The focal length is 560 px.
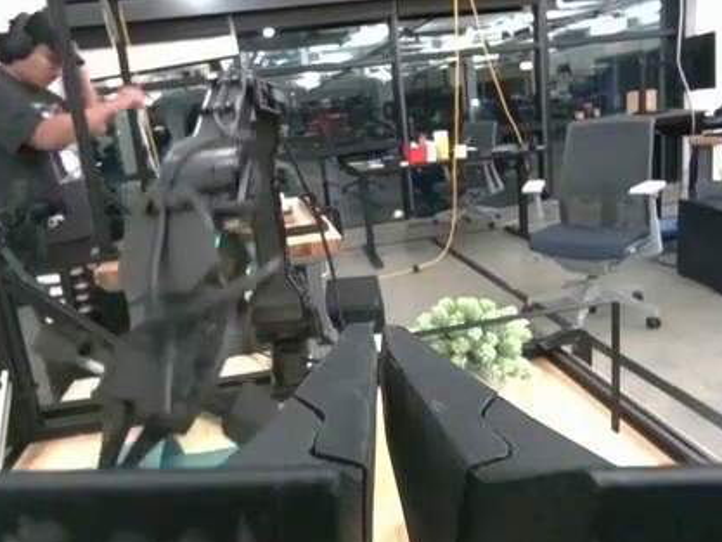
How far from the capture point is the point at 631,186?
3025mm

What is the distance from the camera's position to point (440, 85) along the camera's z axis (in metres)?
4.773

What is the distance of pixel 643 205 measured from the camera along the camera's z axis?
2.958 meters

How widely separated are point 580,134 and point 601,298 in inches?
37.59

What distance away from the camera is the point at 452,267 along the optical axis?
4.218 metres

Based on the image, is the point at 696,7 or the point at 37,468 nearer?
the point at 37,468

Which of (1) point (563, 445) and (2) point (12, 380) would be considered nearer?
(1) point (563, 445)

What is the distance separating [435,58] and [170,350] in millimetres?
4777

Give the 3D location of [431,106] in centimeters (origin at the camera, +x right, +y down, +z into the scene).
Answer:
(60.4, -141.6, 482.2)

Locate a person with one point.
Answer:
[45, 99]

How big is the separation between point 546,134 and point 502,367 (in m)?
4.655

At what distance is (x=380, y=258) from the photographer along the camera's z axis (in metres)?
4.549

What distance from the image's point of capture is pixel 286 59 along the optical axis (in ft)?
14.867

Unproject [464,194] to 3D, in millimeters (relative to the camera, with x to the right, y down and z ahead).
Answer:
(918, -682, 5047)

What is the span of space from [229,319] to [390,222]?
4661 mm

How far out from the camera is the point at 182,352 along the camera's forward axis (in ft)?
1.244

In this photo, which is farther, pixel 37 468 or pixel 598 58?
pixel 598 58

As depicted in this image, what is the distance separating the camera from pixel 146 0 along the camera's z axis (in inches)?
160.63
